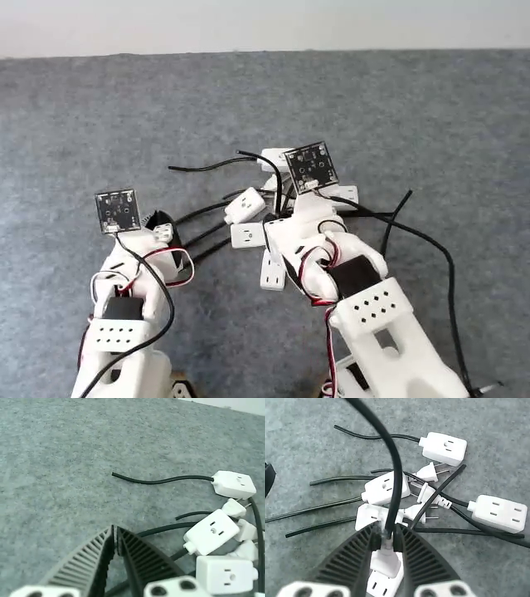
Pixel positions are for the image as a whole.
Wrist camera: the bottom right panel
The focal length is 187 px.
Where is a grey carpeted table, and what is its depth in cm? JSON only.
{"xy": [302, 447], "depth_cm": 27.8}
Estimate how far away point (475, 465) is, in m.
0.237
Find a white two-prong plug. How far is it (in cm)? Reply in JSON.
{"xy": [386, 561], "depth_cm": 13.0}
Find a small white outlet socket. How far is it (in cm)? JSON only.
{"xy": [378, 587], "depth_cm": 18.5}
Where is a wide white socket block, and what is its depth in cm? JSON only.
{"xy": [498, 513], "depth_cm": 19.7}
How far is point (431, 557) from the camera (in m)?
0.095
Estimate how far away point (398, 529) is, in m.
0.121
